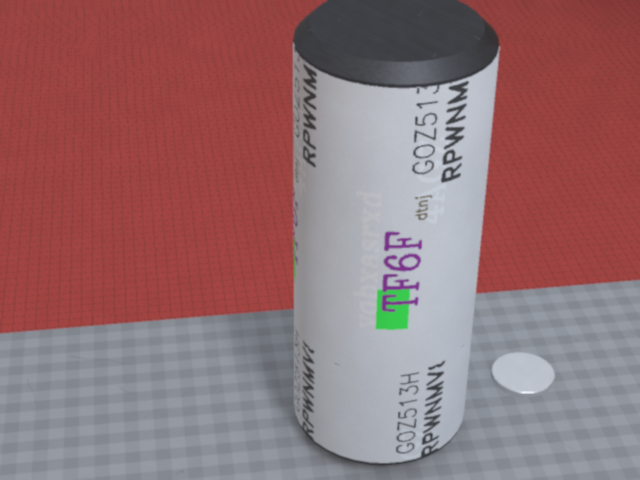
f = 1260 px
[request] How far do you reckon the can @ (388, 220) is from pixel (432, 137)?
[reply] As the crow flies, the can @ (388, 220) to pixel (432, 137) is 2.6 cm.
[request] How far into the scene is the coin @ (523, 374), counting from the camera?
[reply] Measured from the camera, the coin @ (523, 374) is 41.3 cm away.
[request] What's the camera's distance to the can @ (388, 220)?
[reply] The estimated depth of the can @ (388, 220) from the camera is 32.6 cm.
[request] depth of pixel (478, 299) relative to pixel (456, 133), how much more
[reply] From the viewpoint, pixel (478, 299) is farther than pixel (456, 133) by approximately 13.3 cm.
